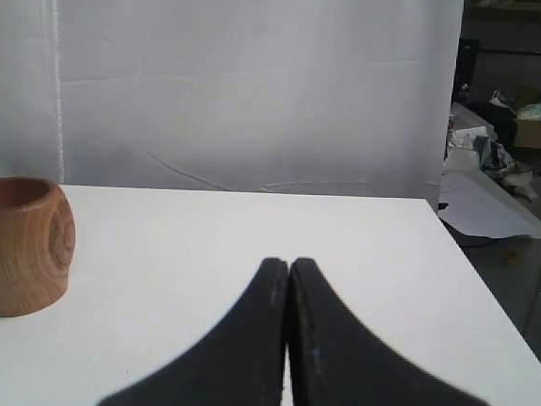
Q1. Okay, the grey curtain at column 255, row 83 versus the mortar at column 24, row 245: which one's closer to the camera? Answer in a sentence.
A1. Comparing the grey curtain at column 255, row 83 with the mortar at column 24, row 245, the nearer to the camera is the mortar.

Q2. what's the real distance the grey curtain at column 255, row 83 to the mortar at column 24, row 245
[centimeters] Answer in a sentence.
A2. Measured point to point, the grey curtain at column 255, row 83 and the mortar at column 24, row 245 are 46.3 cm apart.

Q3. Tell me if the spot at pixel column 333, row 88 is farther away than the spot at pixel column 32, row 267.
A3. Yes.

Q4. how far away is the spot at pixel column 482, row 190 from the camera in this shot
[centimeters] Answer in a sentence.
A4. From where the picture was taken, the spot at pixel column 482, row 190 is about 106.4 cm away.

Q5. Distance of the spot at pixel column 258, row 81 relative to the spot at pixel column 516, row 157? [centimeters] Answer in a sentence.
A5. The spot at pixel column 516, row 157 and the spot at pixel column 258, row 81 sit about 268.3 cm from each other.

Q6. I want to know how far the spot at pixel column 469, row 190 is from the camera. [centimeters] Answer in a sentence.
A6. Measured from the camera, the spot at pixel column 469, row 190 is 105.2 cm away.

Q7. Along the viewing direction, how far away is the spot at pixel column 516, row 157? [centimeters] Answer in a sentence.
A7. The camera sees the spot at pixel column 516, row 157 at a depth of 292.9 cm.

